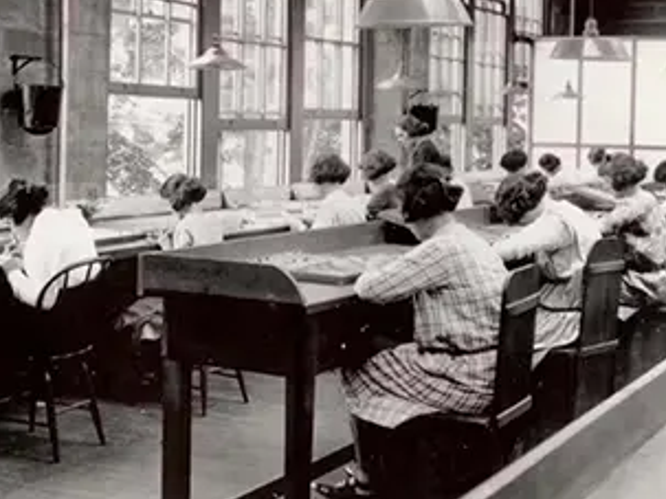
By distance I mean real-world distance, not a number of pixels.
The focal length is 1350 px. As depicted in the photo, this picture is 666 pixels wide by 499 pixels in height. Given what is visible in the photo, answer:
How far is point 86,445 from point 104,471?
394mm

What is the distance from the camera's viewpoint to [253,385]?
635cm

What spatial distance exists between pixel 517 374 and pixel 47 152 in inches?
149

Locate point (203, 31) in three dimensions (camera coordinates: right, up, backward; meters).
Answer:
(-0.79, 1.32, -8.23)

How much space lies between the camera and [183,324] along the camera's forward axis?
3690 mm

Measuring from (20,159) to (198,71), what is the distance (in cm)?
184

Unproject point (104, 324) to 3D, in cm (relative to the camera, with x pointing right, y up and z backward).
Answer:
(-90, -29, -528)

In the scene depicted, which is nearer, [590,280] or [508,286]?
[508,286]

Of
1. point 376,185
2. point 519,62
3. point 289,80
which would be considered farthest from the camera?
point 519,62

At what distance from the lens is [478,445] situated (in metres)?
3.65

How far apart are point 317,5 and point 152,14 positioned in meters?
2.18

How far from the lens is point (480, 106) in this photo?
41.0 ft

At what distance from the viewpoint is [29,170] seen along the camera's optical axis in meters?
6.71

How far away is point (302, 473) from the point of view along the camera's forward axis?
356 centimetres

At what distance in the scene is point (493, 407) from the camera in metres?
3.64

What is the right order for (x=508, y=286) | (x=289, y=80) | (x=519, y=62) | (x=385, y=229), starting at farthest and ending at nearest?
1. (x=519, y=62)
2. (x=289, y=80)
3. (x=385, y=229)
4. (x=508, y=286)

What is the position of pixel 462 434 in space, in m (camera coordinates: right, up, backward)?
(0.35, -0.50, -3.67)

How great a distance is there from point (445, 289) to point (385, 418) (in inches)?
15.7

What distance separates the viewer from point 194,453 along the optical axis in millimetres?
5012

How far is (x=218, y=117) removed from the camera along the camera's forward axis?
8450 mm

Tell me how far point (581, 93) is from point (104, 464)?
914 centimetres

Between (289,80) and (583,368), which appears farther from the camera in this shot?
(289,80)

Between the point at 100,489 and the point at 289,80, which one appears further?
the point at 289,80
